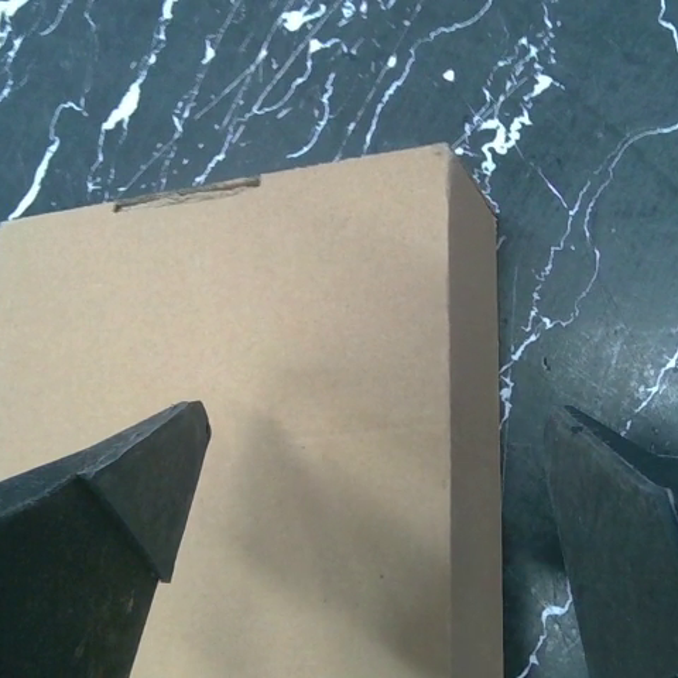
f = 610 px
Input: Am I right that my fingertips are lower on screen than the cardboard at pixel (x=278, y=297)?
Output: yes
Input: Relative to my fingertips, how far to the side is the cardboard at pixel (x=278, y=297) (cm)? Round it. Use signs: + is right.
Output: -3
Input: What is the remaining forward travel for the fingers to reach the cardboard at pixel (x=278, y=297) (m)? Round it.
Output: 0.04
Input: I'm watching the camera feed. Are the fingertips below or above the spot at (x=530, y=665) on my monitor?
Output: above
